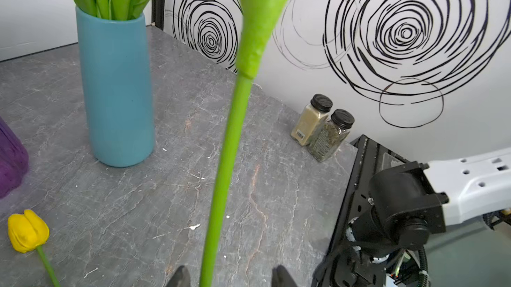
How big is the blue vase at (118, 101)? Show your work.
Physical span ≈ 20.8 cm
Endpoints: (111, 20), (124, 167)
Apparent span = √((124 - 111)² + (167 - 20)²) = 148 px
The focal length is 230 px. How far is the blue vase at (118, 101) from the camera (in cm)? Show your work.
Depth = focal length · physical span / apparent span = 230 · 20.8 / 148 = 32.3 cm
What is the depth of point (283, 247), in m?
0.36
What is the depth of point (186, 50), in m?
0.70
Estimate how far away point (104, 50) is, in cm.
26.3
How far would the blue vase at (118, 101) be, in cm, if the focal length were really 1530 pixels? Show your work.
Depth = focal length · physical span / apparent span = 1530 · 20.8 / 148 = 215.0 cm
